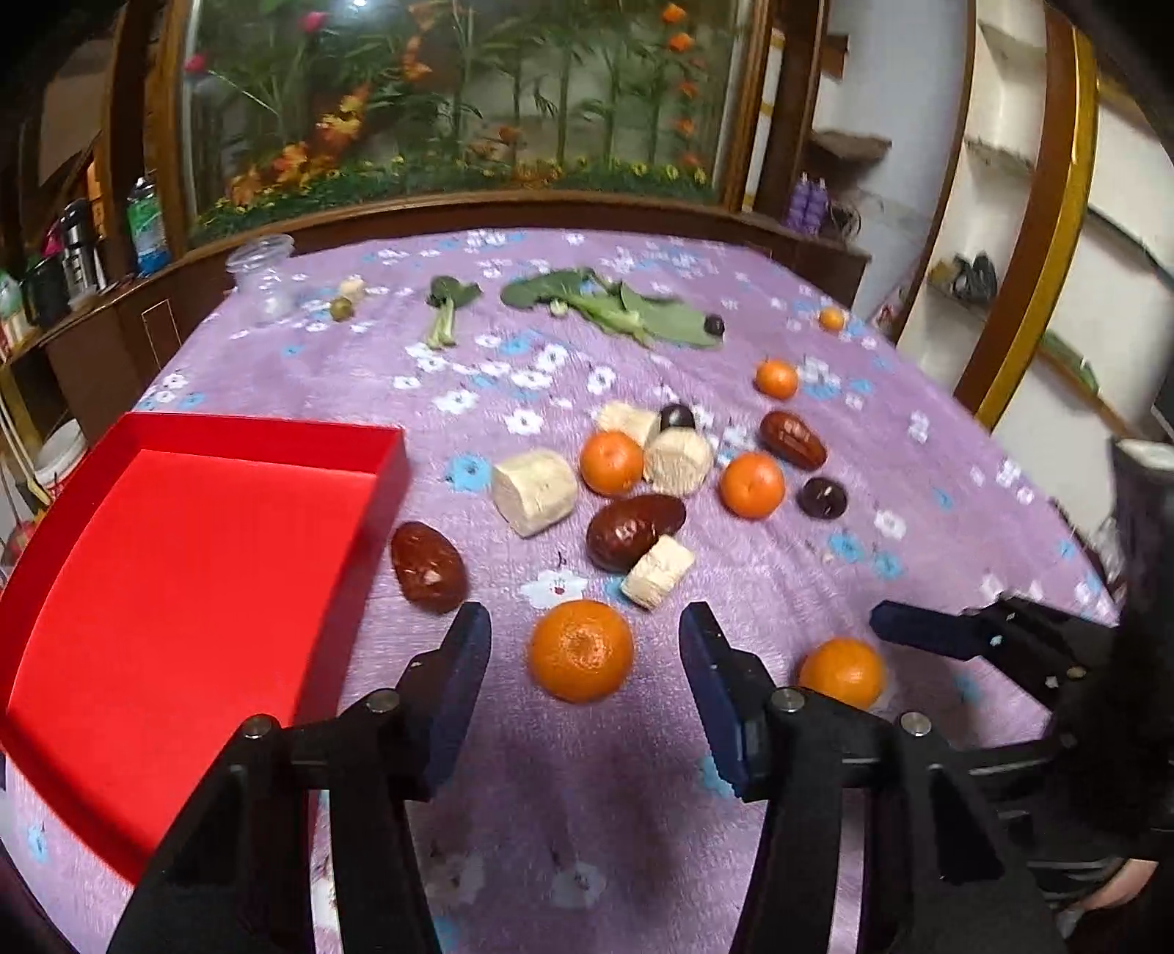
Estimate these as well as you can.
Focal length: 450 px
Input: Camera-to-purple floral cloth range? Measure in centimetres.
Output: 12.2 cm
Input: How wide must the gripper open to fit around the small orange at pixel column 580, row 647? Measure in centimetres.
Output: 3.5 cm
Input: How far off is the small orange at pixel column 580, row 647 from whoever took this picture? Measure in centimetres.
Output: 14.3 cm
